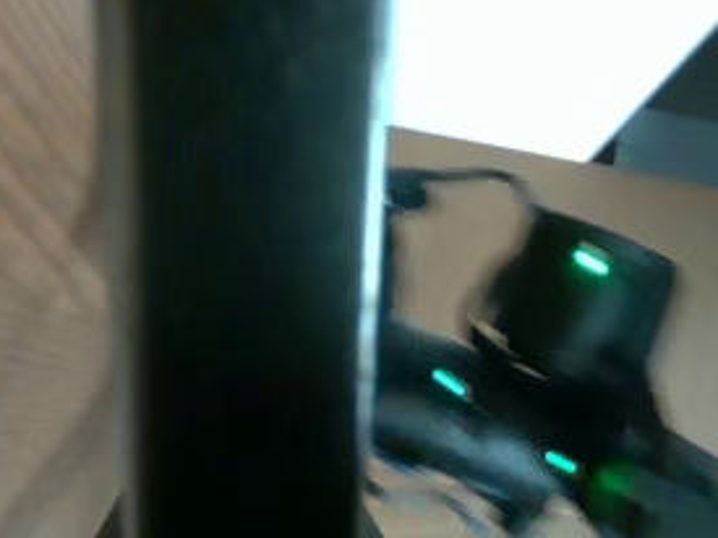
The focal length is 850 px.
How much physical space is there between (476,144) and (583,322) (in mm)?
697

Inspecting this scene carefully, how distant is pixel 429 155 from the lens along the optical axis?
3.391ft

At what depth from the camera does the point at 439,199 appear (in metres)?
1.03

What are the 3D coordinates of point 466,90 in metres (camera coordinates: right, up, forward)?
(0.111, 0.190, 0.901)

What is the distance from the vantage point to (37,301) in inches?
13.40

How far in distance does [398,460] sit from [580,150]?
0.73 m

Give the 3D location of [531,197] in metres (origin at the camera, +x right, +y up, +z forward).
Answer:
(0.201, 0.087, 1.030)

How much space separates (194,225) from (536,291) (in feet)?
1.10

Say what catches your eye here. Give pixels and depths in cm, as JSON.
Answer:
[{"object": "phone", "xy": [244, 116], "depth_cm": 4.8}]

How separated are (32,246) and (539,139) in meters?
0.77

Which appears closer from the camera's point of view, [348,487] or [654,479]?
[348,487]

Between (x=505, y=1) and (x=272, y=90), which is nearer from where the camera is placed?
(x=272, y=90)

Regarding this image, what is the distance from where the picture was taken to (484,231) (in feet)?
3.35

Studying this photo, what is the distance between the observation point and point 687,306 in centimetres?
101.0

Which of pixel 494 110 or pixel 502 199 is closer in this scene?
pixel 494 110

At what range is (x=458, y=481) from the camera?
1.235ft

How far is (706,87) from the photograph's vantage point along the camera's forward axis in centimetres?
222.3

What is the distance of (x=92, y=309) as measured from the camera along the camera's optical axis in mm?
416
